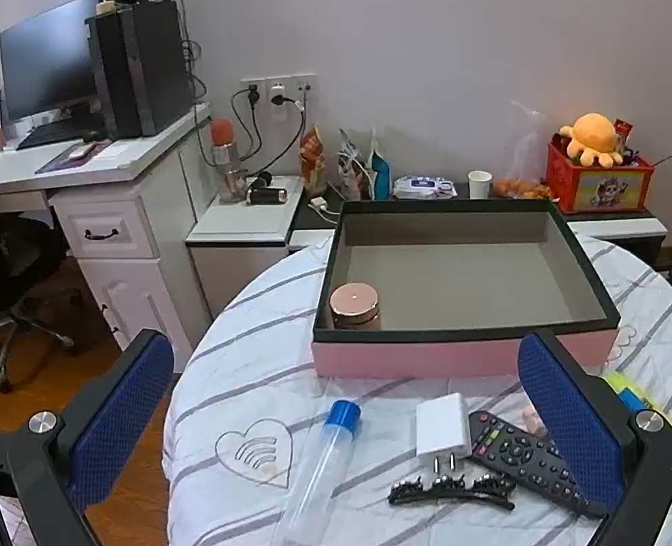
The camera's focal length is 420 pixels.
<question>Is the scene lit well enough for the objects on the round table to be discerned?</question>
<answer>Yes, the lighting is sufficient to discern the objects on the table.</answer>
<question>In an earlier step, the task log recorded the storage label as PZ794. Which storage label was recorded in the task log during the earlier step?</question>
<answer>The recorded storage label was PZ794.</answer>
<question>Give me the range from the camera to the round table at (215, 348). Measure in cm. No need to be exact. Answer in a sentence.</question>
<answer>The round table at (215, 348) has a depth from the camera of 42cm.</answer>
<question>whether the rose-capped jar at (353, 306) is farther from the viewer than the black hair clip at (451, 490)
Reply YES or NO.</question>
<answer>YES.</answer>
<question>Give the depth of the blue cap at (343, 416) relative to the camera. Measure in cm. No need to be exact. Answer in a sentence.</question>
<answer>Looking through the camera, the blue cap at (343, 416) is about 32cm away.</answer>
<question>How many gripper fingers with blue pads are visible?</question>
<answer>Two gripper fingers</answer>
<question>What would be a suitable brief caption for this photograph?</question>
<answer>Gripper above a cluttered round table</answer>
